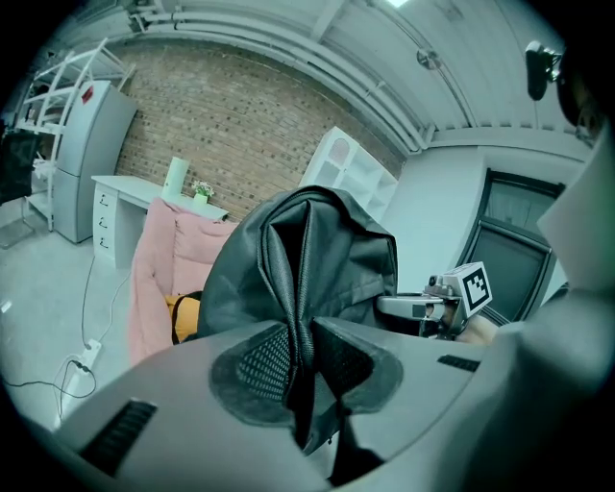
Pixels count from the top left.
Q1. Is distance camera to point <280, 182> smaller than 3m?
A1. Yes

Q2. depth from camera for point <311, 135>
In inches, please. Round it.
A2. About 53in

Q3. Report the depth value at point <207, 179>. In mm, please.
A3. About 1192mm

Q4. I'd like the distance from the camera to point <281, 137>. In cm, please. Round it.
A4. About 126cm

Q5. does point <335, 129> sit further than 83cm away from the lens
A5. Yes

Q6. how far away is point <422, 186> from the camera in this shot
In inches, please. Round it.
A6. About 56in

